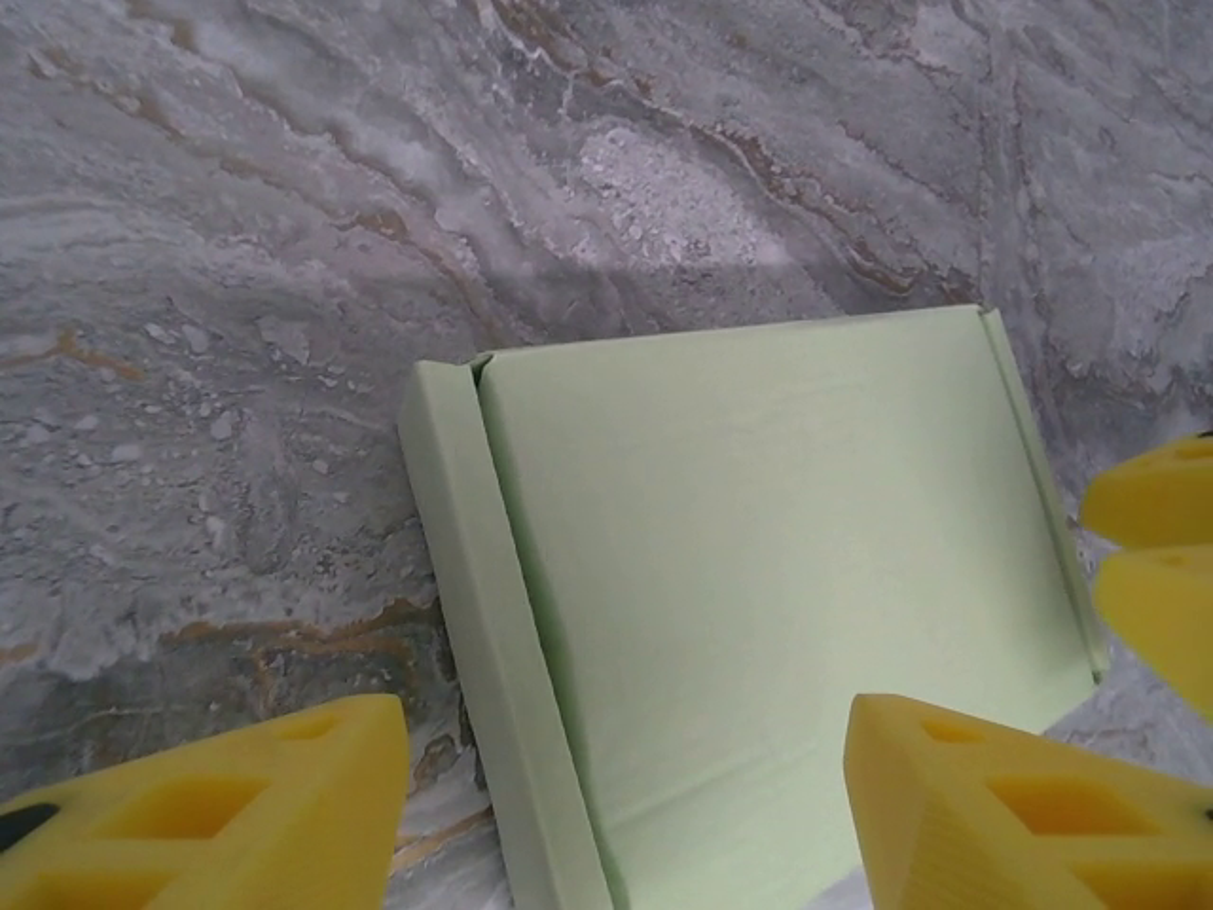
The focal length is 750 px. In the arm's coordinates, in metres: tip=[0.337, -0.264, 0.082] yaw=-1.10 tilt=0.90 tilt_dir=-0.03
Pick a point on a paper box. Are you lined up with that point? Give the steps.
Paper box: at (759, 571)
Going straight down, the gripper lands at: (547, 728)
Offset right in the picture ~ 0.041 m
Offset up in the picture ~ 0.026 m
Picture right, in the arm's axes = (cos(yaw), sin(yaw)) = (cos(-1.10), sin(-1.10)) = (0.454, -0.891)
Picture up, in the arm's axes = (-sin(yaw), cos(yaw)) = (0.891, 0.454)
Move = offset right * picture right + offset up * picture up = 0.041 * (0.454, -0.891) + 0.026 * (0.891, 0.454) = (0.042, -0.025) m
Target = tip + move = (0.337, -0.264) + (0.042, -0.025) = (0.379, -0.289) m
Distance to move = sqrt(0.042**2 + (-0.025)**2) = 0.049 m
Lined up (within 0.02 m)? 0.049 >= 0.02, so no
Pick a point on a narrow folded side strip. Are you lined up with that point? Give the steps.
Narrow folded side strip: at (497, 645)
Going straight down, the gripper lands at: (547, 728)
Offset right in the picture ~ -0.009 m
Offset up in the picture ~ 0.011 m
Picture right, in the arm's axes = (cos(yaw), sin(yaw)) = (cos(-1.10), sin(-1.10)) = (0.454, -0.891)
Picture up, in the arm's axes = (-sin(yaw), cos(yaw)) = (0.891, 0.454)
Move = offset right * picture right + offset up * picture up = -0.009 * (0.454, -0.891) + 0.011 * (0.891, 0.454) = (0.006, 0.013) m
Target = tip + move = (0.337, -0.264) + (0.006, 0.013) = (0.343, -0.251) m
Distance to move = sqrt(0.006**2 + 0.013**2) = 0.014 m
Lined up (within 0.02 m)? 0.014 < 0.02, so yes
